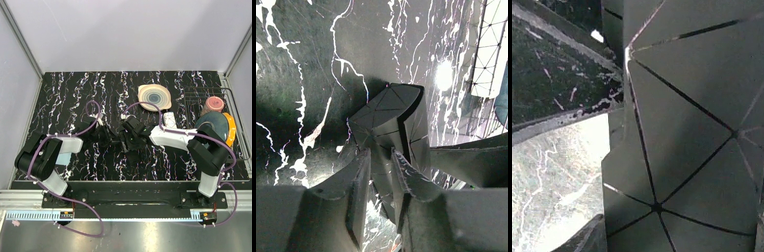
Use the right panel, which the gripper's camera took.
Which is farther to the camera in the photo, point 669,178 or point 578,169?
point 578,169

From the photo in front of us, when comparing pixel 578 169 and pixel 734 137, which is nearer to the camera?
pixel 734 137

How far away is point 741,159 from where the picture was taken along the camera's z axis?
0.117 m

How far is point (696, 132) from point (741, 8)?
1.45 inches

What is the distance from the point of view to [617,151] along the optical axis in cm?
12.6

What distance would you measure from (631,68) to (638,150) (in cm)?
2.5

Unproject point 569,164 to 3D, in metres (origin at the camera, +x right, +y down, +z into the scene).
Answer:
(-0.031, 0.018, 0.178)

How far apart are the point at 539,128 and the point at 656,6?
46mm

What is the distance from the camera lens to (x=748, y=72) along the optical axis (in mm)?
109

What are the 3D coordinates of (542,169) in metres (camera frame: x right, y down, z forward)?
(-0.044, 0.021, 0.184)

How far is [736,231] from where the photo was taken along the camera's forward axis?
0.406 ft

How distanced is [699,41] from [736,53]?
1.1 centimetres

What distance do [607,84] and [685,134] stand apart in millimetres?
27

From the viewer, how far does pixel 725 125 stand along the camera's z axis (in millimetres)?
114

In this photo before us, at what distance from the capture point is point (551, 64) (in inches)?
4.04

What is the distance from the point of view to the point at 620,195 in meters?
0.130

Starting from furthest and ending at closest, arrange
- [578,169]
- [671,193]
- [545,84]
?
1. [578,169]
2. [671,193]
3. [545,84]

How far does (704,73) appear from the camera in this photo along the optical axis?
11.0 centimetres

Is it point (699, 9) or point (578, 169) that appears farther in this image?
point (578, 169)

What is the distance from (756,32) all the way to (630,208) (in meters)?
0.069

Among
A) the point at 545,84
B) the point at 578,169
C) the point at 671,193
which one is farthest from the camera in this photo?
the point at 578,169

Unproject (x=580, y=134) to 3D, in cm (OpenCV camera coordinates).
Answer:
(-2.5, 0.4, 17.2)

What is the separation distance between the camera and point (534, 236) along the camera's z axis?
197mm
